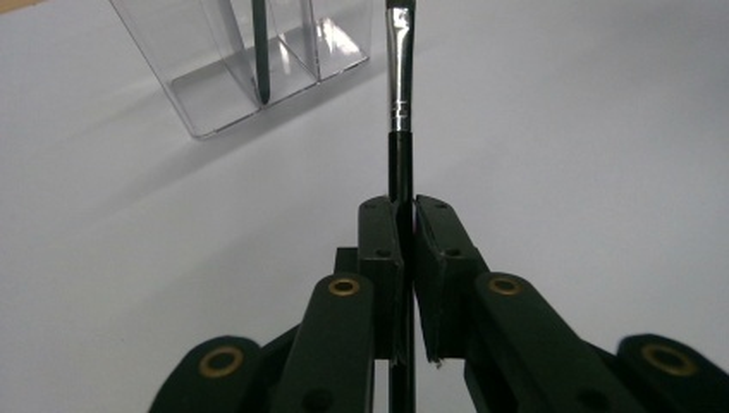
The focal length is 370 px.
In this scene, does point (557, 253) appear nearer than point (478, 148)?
Yes

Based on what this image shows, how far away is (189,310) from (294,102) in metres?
0.134

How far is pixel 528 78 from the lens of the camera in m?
0.246

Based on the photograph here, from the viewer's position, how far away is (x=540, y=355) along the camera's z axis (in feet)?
0.175

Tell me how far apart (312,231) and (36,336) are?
5.07 inches

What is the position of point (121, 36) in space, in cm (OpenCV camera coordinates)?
(-17.4, -12.1, 26.3)

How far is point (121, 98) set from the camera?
0.769 feet

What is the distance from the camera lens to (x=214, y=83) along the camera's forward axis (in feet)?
0.637

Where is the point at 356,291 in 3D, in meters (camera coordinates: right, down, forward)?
(-0.002, 0.016, 0.069)

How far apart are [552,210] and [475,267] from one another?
0.144m

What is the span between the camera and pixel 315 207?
0.646ft

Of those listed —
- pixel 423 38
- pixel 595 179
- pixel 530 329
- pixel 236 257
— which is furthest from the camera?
pixel 423 38

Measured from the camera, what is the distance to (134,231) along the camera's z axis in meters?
0.189

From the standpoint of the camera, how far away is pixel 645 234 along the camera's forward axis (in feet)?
0.625

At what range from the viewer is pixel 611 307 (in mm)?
172

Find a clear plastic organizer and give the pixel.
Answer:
[214,98]

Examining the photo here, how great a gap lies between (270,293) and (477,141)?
142mm

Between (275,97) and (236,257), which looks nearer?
(236,257)
